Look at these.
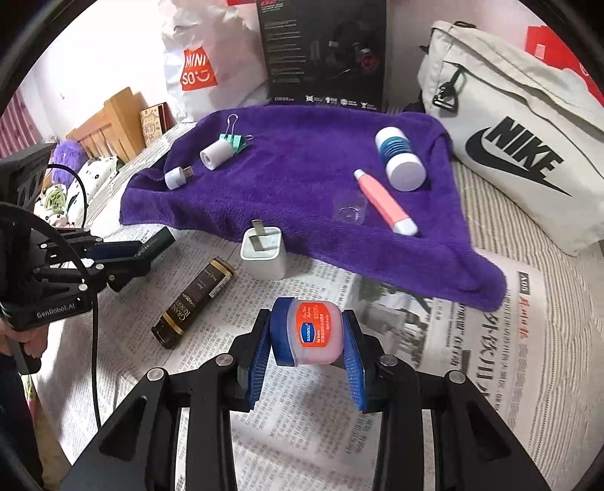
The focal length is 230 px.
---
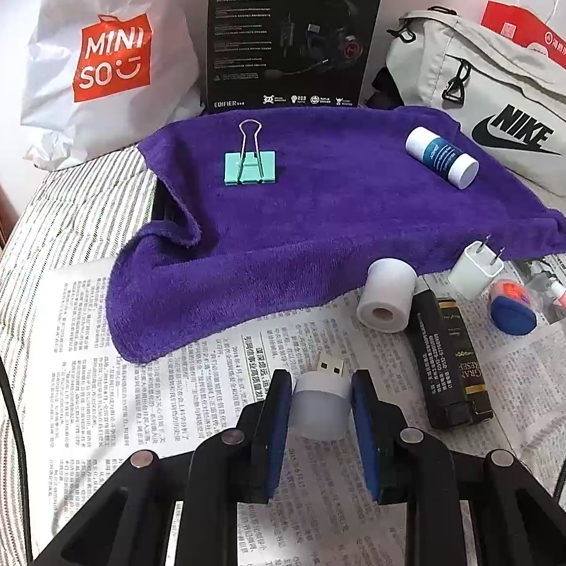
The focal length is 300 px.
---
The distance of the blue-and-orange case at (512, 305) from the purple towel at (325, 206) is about 15cm.
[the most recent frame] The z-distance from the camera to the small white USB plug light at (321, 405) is 10cm.
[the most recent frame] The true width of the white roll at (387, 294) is 3cm.
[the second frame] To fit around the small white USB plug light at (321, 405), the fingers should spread 2cm.
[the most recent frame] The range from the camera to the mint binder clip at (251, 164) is 22cm.
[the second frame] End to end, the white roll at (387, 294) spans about 4cm.
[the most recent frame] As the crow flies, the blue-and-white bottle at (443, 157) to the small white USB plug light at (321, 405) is 26cm.
